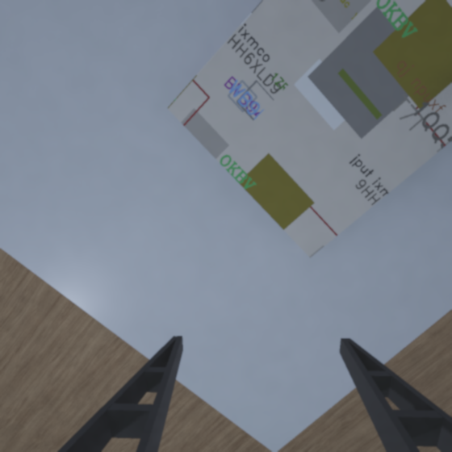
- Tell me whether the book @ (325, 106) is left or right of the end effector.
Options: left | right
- right
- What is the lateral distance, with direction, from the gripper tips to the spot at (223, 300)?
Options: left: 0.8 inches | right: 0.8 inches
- left: 0.8 inches
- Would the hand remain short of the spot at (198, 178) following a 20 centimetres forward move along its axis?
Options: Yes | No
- No
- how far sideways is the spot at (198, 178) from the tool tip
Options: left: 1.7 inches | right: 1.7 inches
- left: 1.7 inches
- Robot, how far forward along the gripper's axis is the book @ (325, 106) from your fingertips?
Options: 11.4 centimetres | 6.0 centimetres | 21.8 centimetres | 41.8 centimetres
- 11.4 centimetres
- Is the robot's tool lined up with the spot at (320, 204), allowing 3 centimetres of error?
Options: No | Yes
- No
